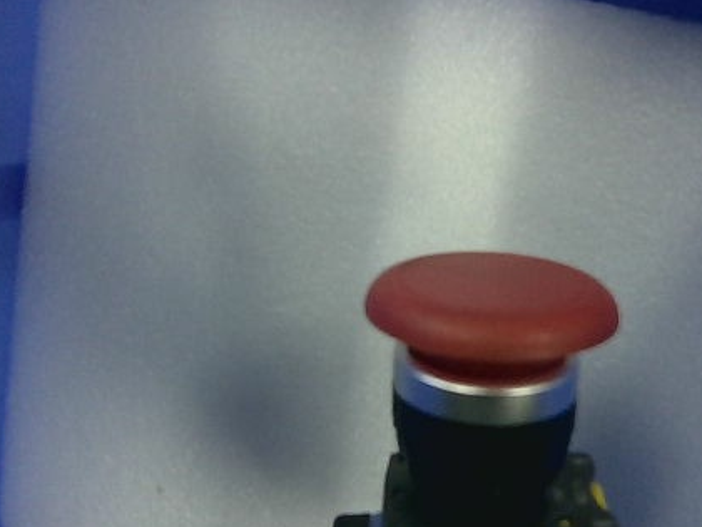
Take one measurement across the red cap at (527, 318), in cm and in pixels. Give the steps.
True size ~ 4.3 cm
Edge pixels: (370, 318), (617, 318)
Size in the image = 617 - 370 = 247 px
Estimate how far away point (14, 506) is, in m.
0.173
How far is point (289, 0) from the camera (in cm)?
15.5
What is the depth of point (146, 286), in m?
0.165
